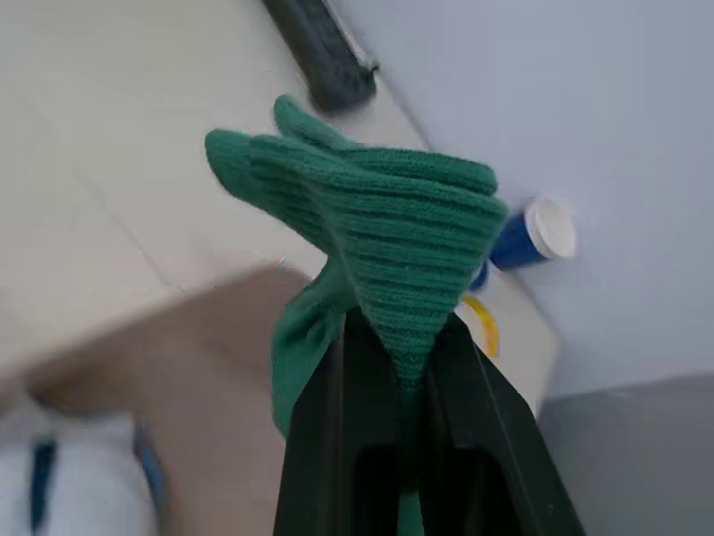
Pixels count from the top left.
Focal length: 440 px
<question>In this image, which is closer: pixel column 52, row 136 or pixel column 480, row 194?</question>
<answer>pixel column 480, row 194</answer>
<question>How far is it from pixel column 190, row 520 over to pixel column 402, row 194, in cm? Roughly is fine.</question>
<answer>25</answer>
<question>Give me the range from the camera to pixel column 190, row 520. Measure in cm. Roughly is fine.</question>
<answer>24</answer>
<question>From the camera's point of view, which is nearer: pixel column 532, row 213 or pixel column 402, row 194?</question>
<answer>pixel column 402, row 194</answer>
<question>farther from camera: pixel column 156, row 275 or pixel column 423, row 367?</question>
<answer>pixel column 156, row 275</answer>
